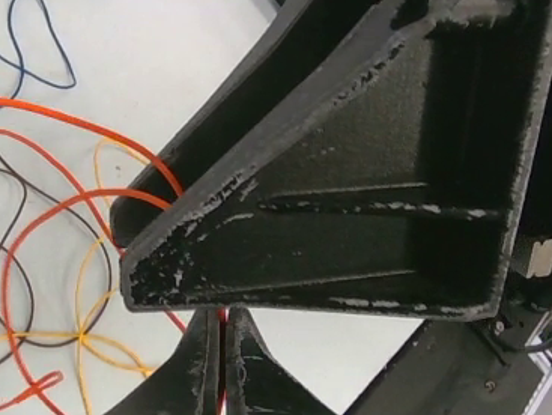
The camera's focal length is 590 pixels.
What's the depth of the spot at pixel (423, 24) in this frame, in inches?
Depth: 4.3 in.

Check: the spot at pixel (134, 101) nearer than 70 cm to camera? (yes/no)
yes

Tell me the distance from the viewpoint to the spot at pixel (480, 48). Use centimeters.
The camera is 12.3 cm from the spot at pixel (480, 48).

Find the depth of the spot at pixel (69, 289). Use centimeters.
Close to 36.9 cm.

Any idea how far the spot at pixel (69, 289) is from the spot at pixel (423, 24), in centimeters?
It comes to 31.7 cm.

